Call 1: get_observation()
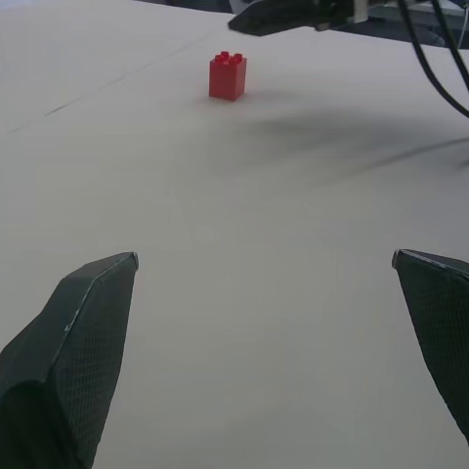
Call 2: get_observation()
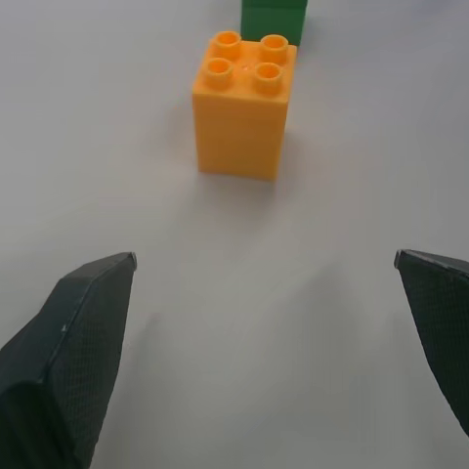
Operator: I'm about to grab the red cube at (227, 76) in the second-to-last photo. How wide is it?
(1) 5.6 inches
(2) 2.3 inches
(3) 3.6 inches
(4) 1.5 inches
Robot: 4
